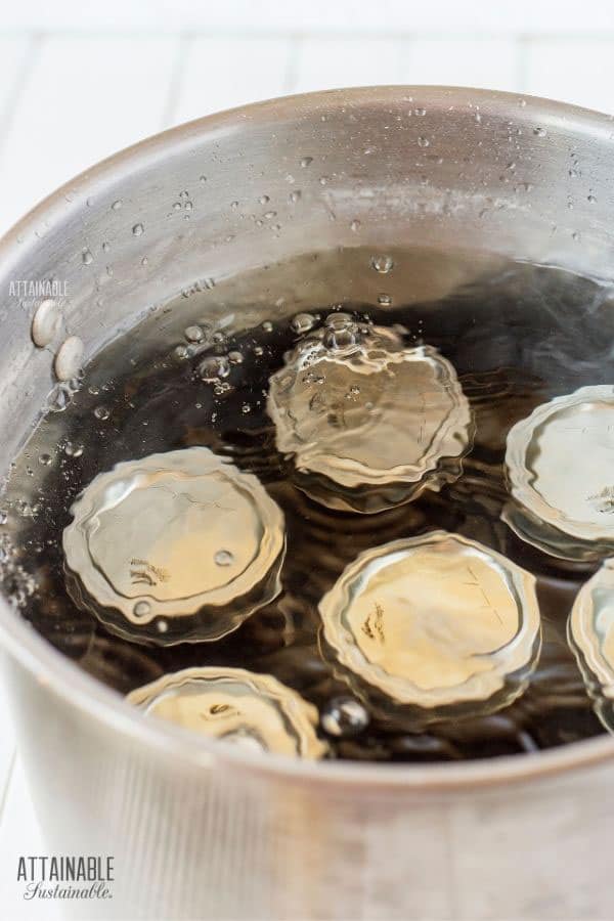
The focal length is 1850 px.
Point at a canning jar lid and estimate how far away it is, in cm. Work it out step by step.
Pixel: (174, 547)
Opposite edges: (66, 558), (282, 537)
Span in the image = √((282 − 66)² + (558 − 537)²) = 217 px
Real span ≈ 7.1 cm
Distance from the camera = focal length × real span ÷ span in the image = 1850 × 7.1 ÷ 217 = 60.5 cm
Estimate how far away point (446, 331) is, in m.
0.683
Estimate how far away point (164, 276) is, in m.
0.697
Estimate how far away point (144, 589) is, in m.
0.589
